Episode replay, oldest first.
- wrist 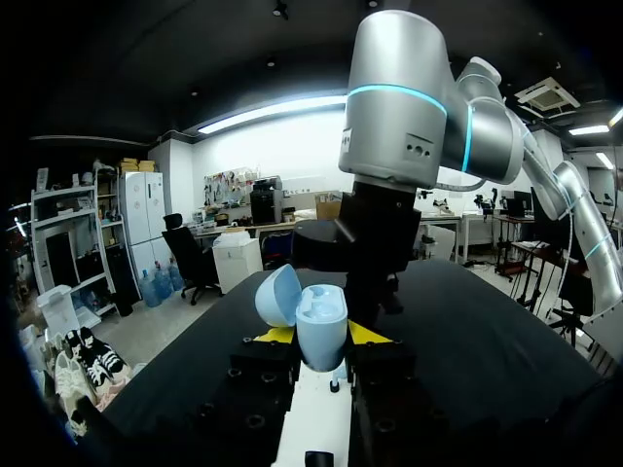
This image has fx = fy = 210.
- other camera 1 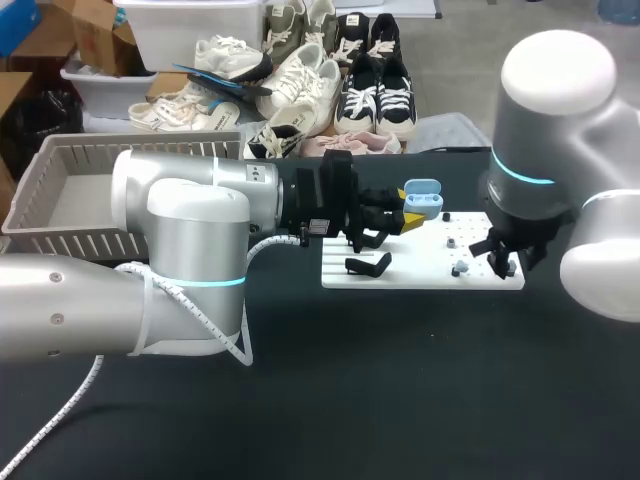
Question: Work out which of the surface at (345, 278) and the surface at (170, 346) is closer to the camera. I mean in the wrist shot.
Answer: surface at (170, 346)

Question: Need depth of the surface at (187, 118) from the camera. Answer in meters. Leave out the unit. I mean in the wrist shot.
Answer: 2.5

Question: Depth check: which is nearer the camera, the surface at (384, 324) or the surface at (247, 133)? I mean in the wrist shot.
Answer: surface at (384, 324)

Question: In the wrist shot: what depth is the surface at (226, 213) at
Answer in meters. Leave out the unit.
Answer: 3.2

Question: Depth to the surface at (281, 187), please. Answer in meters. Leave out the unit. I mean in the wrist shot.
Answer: 2.9

